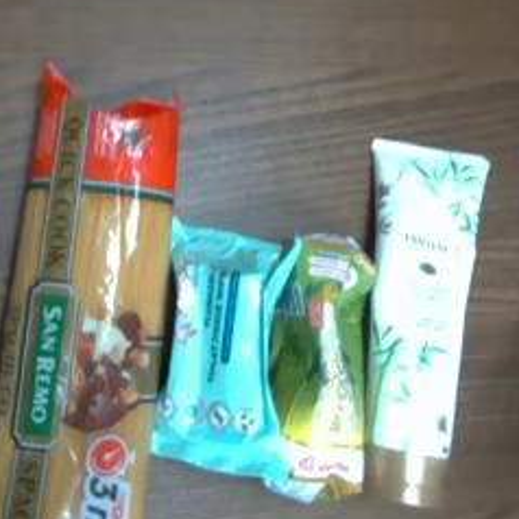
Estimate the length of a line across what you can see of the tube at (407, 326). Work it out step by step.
Real size ≈ 20.7 cm
Endpoints: (384, 497), (432, 149)
Size in pixels = √((432 - 384)² + (497 - 149)²) = 351 px
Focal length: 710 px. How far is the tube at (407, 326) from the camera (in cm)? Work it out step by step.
Distance = focal length · real size / size in pixels = 710 · 20.7 / 351 = 41.9 cm
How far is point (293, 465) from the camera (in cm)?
36.4
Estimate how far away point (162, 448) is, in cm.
36.6
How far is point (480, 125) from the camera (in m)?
0.49
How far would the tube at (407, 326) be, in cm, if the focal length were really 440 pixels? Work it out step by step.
Distance = focal length · real size / size in pixels = 440 · 20.7 / 351 = 25.9 cm
